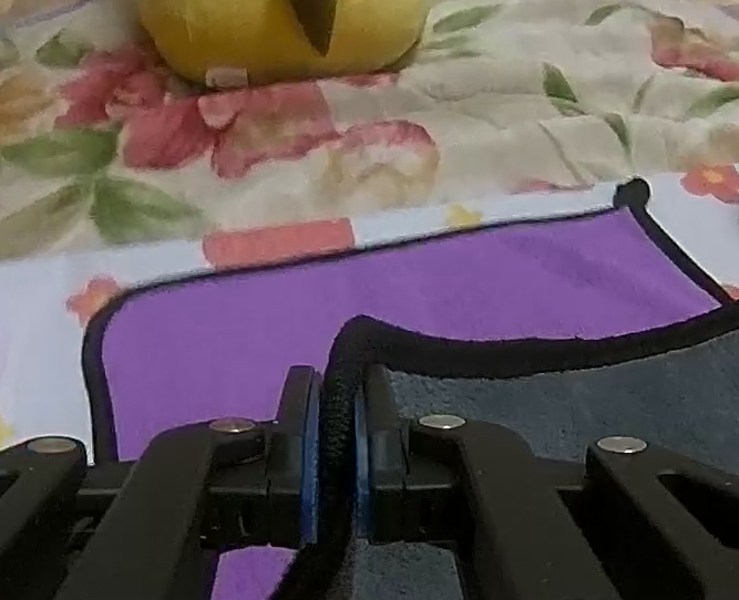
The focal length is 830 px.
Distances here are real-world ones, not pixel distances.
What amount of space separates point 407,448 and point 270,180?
0.410 m

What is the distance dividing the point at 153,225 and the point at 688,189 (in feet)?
1.045

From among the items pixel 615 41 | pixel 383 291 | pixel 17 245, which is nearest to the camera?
pixel 383 291

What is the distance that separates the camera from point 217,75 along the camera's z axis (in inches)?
23.26

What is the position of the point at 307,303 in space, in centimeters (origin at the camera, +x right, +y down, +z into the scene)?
(-2.8, 0.2, 37.0)

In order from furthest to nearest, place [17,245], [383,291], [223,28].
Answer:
[223,28], [17,245], [383,291]

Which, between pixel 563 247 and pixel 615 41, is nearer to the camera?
pixel 563 247

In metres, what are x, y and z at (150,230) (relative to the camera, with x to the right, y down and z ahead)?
(-0.125, -0.038, 0.458)

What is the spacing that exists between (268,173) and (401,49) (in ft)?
0.599

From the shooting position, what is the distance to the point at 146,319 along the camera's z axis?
358mm

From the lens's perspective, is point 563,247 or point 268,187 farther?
point 268,187

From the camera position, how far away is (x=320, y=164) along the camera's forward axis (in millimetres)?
521

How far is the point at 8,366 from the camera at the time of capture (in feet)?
1.096

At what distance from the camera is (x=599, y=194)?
45.8cm

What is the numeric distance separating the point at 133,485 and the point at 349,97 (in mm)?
523

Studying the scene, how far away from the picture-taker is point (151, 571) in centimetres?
7.1

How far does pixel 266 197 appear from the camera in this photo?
0.491 meters

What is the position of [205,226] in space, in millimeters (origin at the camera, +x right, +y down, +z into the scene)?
(-94, -41, 466)

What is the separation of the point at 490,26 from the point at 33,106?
403mm

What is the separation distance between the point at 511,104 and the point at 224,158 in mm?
219

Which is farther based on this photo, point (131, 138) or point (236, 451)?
point (131, 138)

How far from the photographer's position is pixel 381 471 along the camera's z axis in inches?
4.19

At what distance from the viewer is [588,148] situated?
0.540 meters
